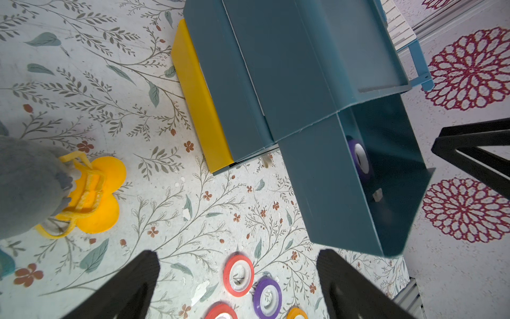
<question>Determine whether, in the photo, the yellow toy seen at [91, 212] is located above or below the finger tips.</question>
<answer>Above.</answer>
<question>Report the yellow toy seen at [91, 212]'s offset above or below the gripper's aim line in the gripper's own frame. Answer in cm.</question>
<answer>Down by 4.8cm.</answer>
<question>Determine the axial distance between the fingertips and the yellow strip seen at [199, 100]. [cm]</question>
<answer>19.9cm.</answer>
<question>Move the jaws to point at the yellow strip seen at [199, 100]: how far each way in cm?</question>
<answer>Left by 6.1cm and up by 4.2cm.</answer>
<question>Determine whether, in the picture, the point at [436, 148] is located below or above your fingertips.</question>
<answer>Above.</answer>
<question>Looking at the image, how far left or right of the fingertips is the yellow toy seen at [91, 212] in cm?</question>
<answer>Left by 16.4cm.</answer>
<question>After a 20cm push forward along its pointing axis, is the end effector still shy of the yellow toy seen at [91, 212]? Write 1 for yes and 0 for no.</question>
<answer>0</answer>
